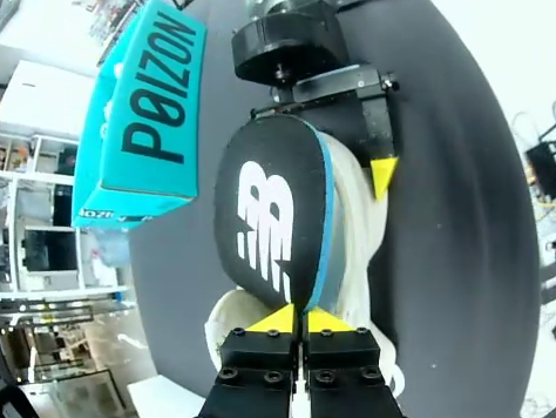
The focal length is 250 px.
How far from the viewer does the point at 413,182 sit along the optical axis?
0.200 m

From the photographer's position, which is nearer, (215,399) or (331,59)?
(215,399)

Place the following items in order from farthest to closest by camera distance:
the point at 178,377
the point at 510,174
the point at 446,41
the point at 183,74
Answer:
the point at 178,377, the point at 183,74, the point at 446,41, the point at 510,174

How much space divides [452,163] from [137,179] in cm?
35.5

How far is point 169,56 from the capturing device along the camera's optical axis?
0.342 metres

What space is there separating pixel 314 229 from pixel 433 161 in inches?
6.13

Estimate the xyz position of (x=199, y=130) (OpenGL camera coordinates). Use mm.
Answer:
(-130, 127, -380)

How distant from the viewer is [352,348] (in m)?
0.073

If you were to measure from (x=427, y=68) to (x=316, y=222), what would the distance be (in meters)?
0.219

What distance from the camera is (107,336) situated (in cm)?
299.0

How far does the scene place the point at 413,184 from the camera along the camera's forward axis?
20.0 centimetres

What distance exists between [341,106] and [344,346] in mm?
237

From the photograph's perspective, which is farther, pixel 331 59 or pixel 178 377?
pixel 178 377

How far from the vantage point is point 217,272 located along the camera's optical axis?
13.10 inches

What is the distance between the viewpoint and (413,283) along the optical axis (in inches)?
7.58

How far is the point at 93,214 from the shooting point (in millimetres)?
329

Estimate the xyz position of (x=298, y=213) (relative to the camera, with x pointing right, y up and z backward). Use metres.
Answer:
(0.010, -0.002, -0.117)
